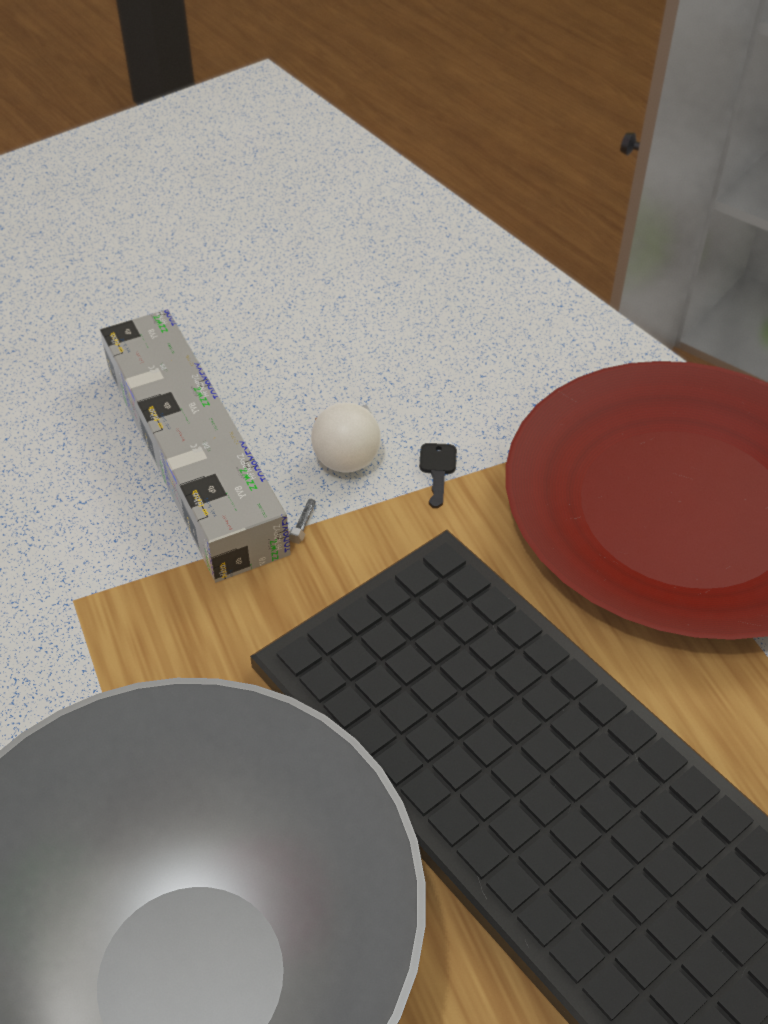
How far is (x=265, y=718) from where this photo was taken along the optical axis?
1.638 feet

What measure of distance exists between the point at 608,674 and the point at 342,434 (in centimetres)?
19.6

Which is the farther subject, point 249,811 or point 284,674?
point 284,674

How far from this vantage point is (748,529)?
65.1 cm

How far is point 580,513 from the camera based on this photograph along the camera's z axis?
65.7 centimetres

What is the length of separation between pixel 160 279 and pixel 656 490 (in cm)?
36.3

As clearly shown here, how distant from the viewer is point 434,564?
0.617 metres

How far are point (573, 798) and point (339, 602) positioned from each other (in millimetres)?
155

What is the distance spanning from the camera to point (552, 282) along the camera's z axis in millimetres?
800

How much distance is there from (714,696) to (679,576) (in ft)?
0.237

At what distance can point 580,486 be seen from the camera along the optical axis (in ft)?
2.201

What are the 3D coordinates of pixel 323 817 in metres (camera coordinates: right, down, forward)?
(-0.026, 0.130, 0.504)

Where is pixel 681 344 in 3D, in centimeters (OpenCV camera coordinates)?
(51.8, -29.2, 206.1)

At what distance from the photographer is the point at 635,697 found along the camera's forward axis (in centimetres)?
57.0

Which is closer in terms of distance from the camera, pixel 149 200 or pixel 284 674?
pixel 284 674

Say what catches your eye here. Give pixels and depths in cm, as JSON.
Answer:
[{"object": "ball", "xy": [345, 437], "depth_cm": 65.4}, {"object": "plate", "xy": [652, 494], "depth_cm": 66.8}]

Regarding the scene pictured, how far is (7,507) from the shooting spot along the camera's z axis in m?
0.665

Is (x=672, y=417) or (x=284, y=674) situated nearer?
(x=284, y=674)
